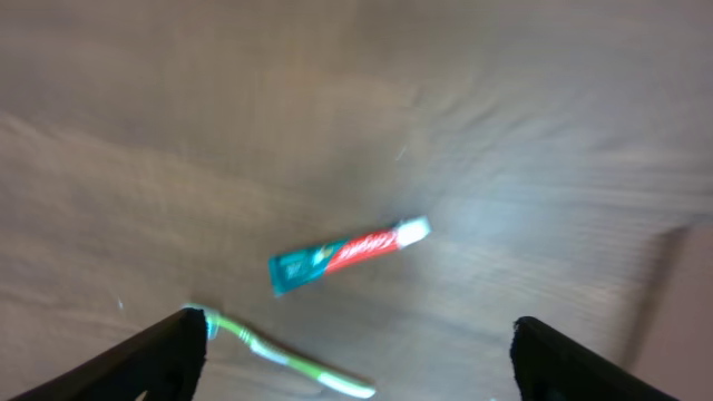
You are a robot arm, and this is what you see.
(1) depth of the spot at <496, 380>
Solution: 322 mm
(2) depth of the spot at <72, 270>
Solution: 369 mm
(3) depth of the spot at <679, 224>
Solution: 317 mm
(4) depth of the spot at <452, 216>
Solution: 337 mm
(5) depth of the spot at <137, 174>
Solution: 370 mm
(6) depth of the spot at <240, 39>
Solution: 371 mm
